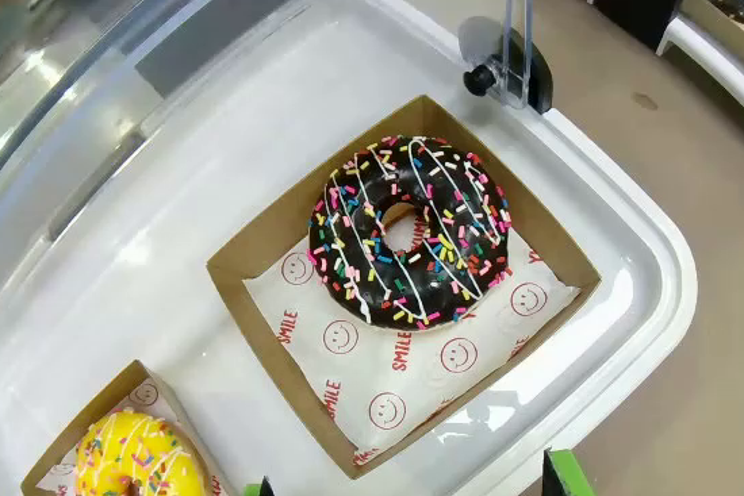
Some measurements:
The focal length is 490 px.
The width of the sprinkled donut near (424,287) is 89mm.
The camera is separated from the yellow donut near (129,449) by 224mm.
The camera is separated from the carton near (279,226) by 237mm.
